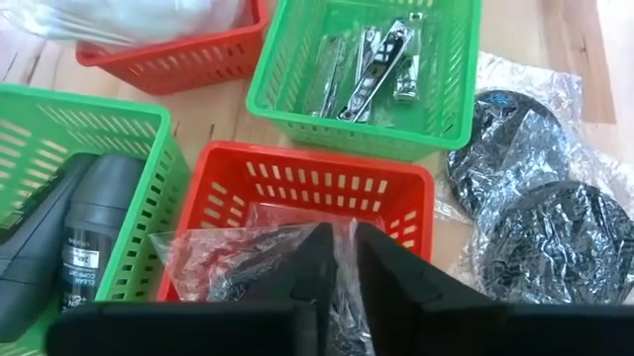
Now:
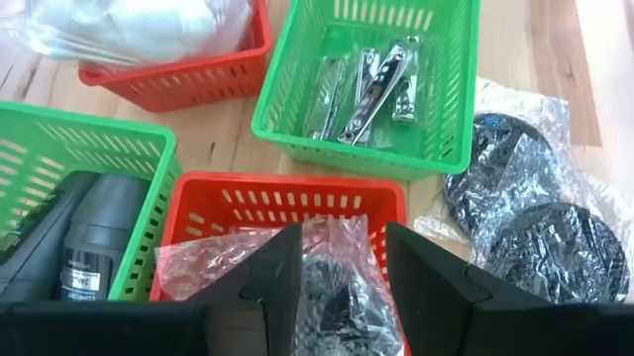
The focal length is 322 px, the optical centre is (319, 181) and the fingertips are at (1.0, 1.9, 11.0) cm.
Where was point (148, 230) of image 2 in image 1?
[144, 209]
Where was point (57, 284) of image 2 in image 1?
[59, 262]
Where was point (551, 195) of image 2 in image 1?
[559, 173]
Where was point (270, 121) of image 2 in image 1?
[267, 99]
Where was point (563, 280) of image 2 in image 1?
[570, 260]
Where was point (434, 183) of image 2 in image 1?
[436, 161]
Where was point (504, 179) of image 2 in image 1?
[509, 157]
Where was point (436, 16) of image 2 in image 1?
out of view
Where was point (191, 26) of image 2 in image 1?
[185, 2]
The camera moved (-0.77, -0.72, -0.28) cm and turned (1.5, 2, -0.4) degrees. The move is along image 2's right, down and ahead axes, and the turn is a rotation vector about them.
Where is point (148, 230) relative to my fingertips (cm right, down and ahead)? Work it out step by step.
In image 1: (144, 209)
Lens distortion: small
Without the rotation = (144, 209) rotated by (-1.5, -2, 0.4) degrees = (128, 217)
Disparity in x = 128 − 148 = -20 px
Pixels from centre = 128 − 319 = -191 px
Depth = (focal length × move right − pixels from centre × move ahead) ÷ disparity = (322 × (-0.77) − (-191) × (-0.28)) ÷ (-20) = (-247.94 − 53.48) ÷ (-20) = -301.42 ÷ (-20) = 15.1 cm
Right of the camera = (x − centre x) × depth ÷ focal length = (148 − 319) × 15.1 ÷ 322 = -8.0 cm
Down from the camera = (y − centre y) × depth ÷ focal length = (230 − 181) × 15.1 ÷ 322 = 2.3 cm
Offset = (right, down, depth) − fingertips = (-8.0, 2.3, 15.1) − (1.0, 1.9, 11.0) = (-9.0, 0.4, 4.1) cm
Between the fingers? no
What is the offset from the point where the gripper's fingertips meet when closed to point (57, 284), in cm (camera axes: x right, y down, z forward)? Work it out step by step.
In image 1: (59, 262)
Lens distortion: small
Without the rotation = (59, 262) rotated by (-1.5, -2, 0.4) degrees = (37, 272)
Disparity in x = 37 − 57 = -20 px
Pixels from centre = 37 − 319 = -282 px
Depth = (focal length × move right − pixels from centre × move ahead) ÷ disparity = (322 × (-0.77) − (-282) × (-0.28)) ÷ (-20) = (-247.94 − 78.96) ÷ (-20) = -326.9 ÷ (-20) = 16.3 cm
Right of the camera ≈ -13.4 cm
Down from the camera ≈ 5.3 cm
Offset = (right, down, depth) − fingertips = (-13.4, 5.3, 16.3) − (1.0, 1.9, 11.0) = (-14.4, 3.4, 5.3) cm
Between the fingers? no
